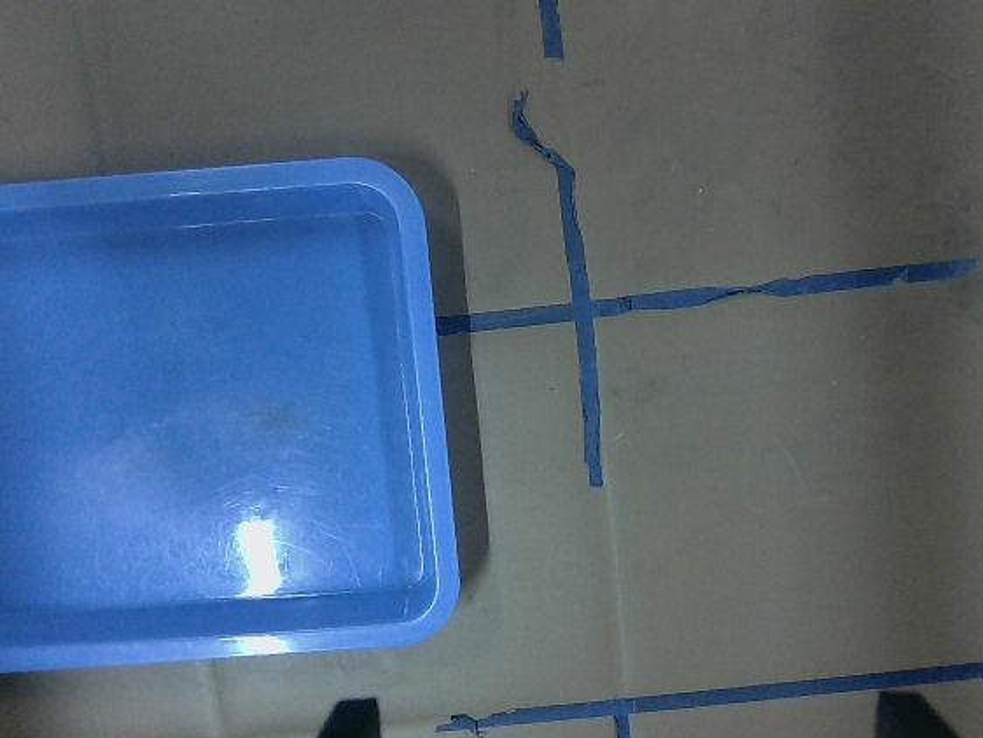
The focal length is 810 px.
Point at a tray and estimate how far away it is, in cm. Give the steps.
Pixel: (210, 411)
Opposite edges: (197, 170), (232, 657)
Size in pixels = sqrt((232 - 197)^2 + (657 - 170)^2) = 488 px
Real size ≈ 26.5 cm
Depth = focal length * real size / size in pixels = 810 * 26.5 / 488 = 44.0 cm
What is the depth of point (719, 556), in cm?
47.8
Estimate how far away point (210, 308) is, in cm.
45.6
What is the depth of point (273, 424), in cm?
46.6
